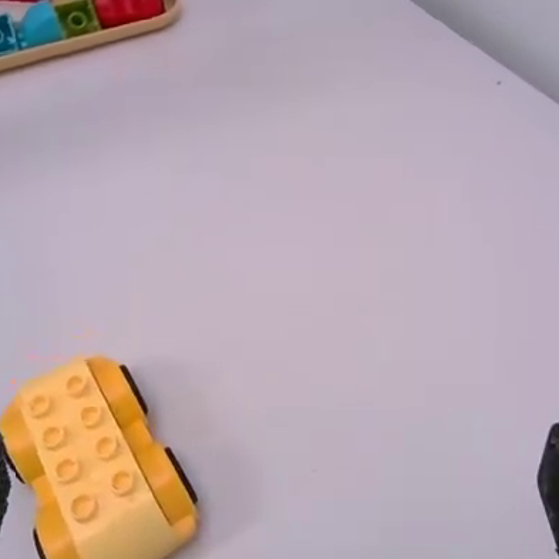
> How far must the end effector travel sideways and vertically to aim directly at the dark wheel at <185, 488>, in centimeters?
Left by 3.4 centimeters, down by 10.9 centimeters.
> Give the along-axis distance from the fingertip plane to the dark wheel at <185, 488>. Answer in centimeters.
8.9 centimeters.
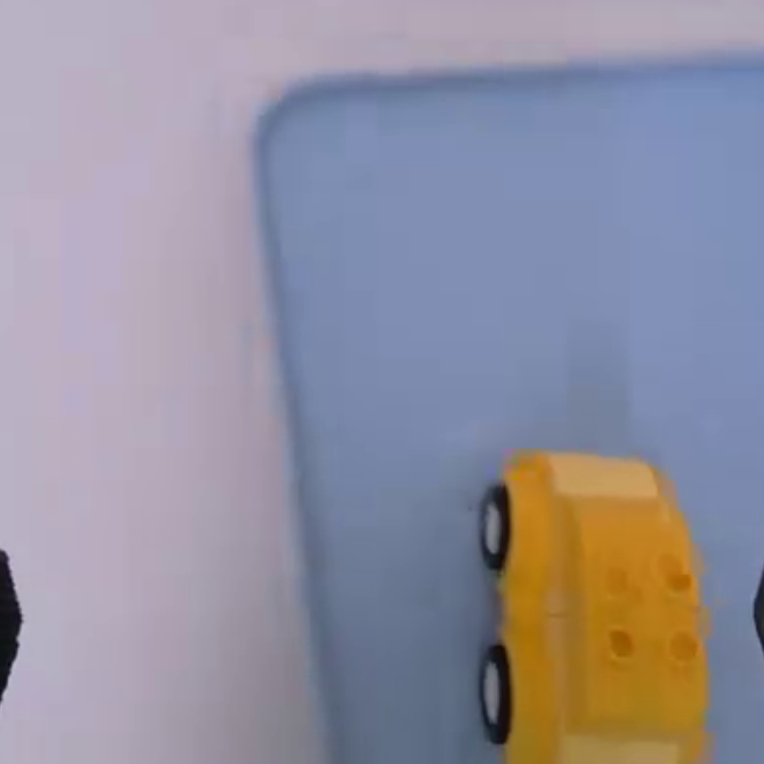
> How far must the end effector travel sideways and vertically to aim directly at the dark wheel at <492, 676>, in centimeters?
Right by 3.4 centimeters, down by 13.6 centimeters.
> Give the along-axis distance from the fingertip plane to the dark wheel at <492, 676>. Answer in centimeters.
9.3 centimeters.
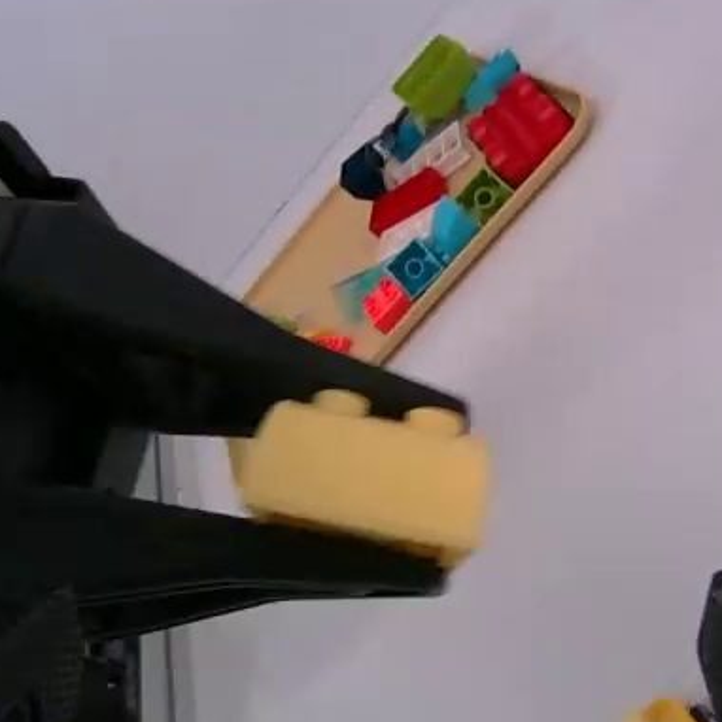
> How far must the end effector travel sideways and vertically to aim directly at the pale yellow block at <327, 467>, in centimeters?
Left by 0.9 centimeters, up by 0.7 centimeters.
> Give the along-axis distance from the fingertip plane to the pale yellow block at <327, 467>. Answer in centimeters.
2.3 centimeters.
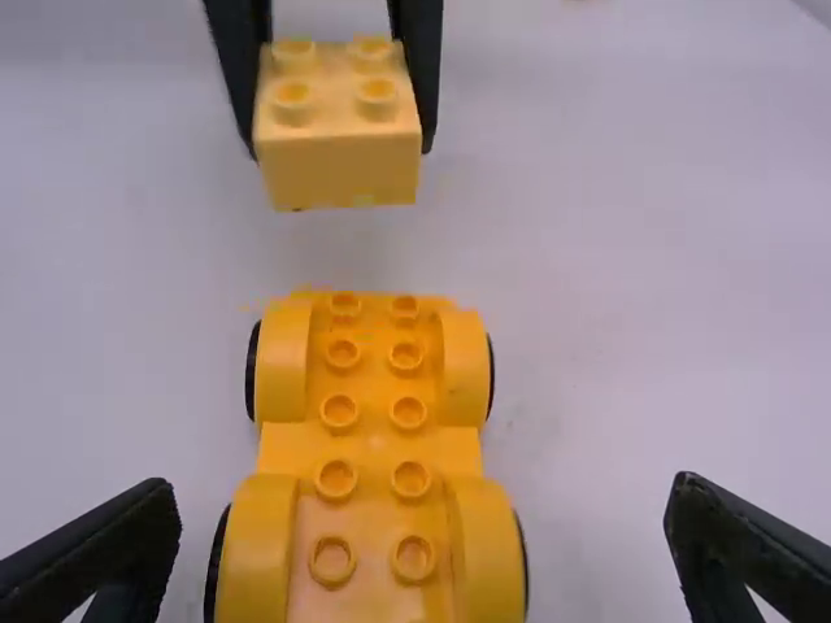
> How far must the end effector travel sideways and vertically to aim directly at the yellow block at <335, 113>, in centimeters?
Left by 1.7 centimeters, up by 6.5 centimeters.
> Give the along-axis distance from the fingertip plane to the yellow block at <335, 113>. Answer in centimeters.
3.9 centimeters.
